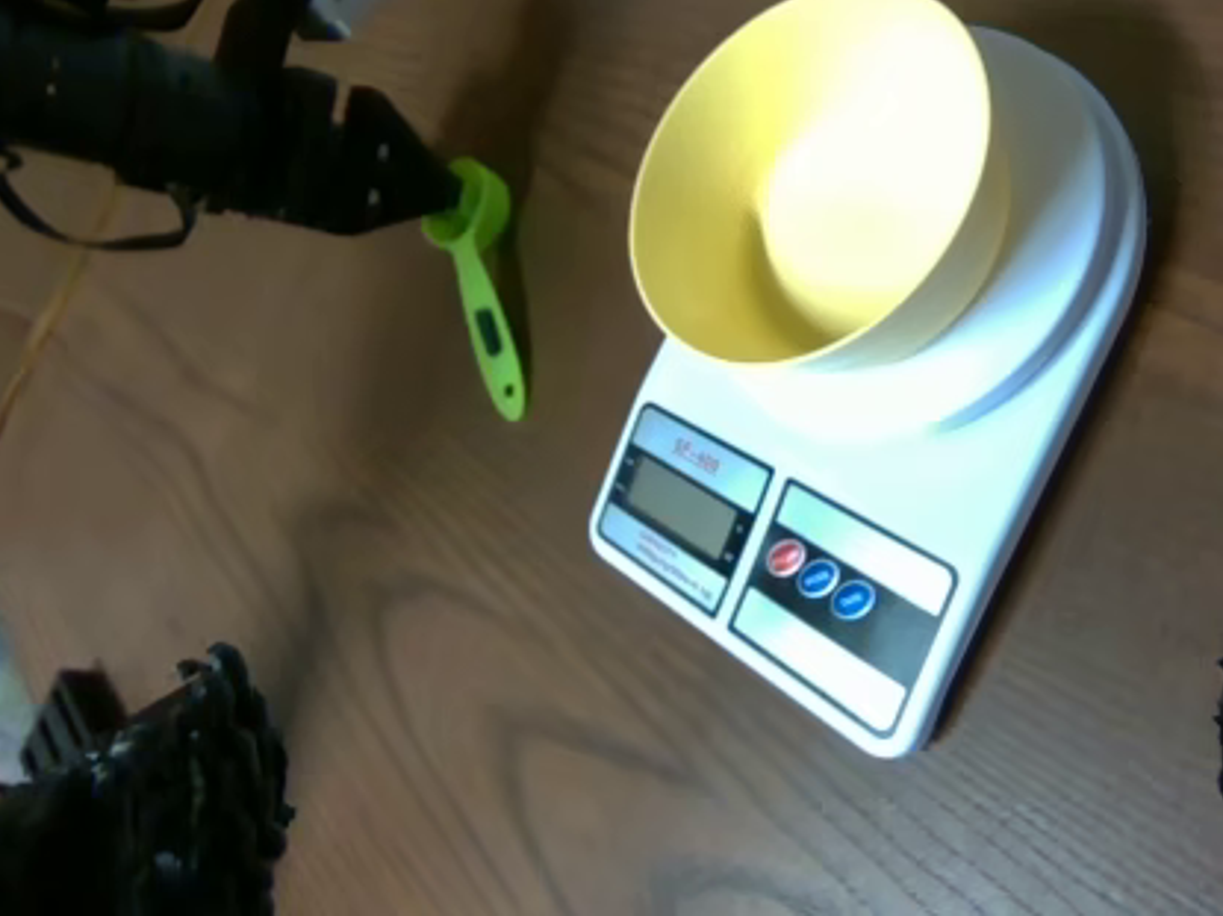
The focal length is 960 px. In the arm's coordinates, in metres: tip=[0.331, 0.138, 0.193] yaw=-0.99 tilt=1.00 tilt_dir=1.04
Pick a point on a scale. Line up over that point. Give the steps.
Scale: pixel (817, 502)
Going straight down, the gripper lands at: (1160, 785)
Error right in the picture ≈ -0.085 m
Error up in the picture ≈ 0.084 m
Picture right, in the arm's axes = (cos(yaw), sin(yaw)) = (cos(-0.99), sin(-0.99)) = (0.549, -0.836)
Picture up, in the arm's axes = (-sin(yaw), cos(yaw)) = (0.836, 0.549)
Move = error right * picture right + error up * picture up = -0.085 * (0.549, -0.836) + 0.084 * (0.836, 0.549) = (0.024, 0.117) m
Target = tip + move = (0.331, 0.138) + (0.024, 0.117) = (0.355, 0.255) m
Length of the move = sqrt(0.024^2 + 0.117^2) = 0.119 m
Lined up before moving (within 0.02 m)? 0.119 >= 0.02, so no
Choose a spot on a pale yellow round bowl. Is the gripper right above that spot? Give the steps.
Pale yellow round bowl: pixel (823, 189)
Going straight down, the gripper lands at: (1160, 785)
Error right in the picture ≈ -0.063 m
Error up in the picture ≈ 0.180 m
Picture right, in the arm's axes = (cos(yaw), sin(yaw)) = (cos(-0.99), sin(-0.99)) = (0.549, -0.836)
Picture up, in the arm's axes = (-sin(yaw), cos(yaw)) = (0.836, 0.549)
Move = error right * picture right + error up * picture up = -0.063 * (0.549, -0.836) + 0.180 * (0.836, 0.549) = (0.116, 0.151) m
Target = tip + move = (0.331, 0.138) + (0.116, 0.151) = (0.447, 0.289) m
Length of the move = sqrt(0.116^2 + 0.151^2) = 0.190 m
Lined up (within 0.02 m)? 0.190 >= 0.02, so no
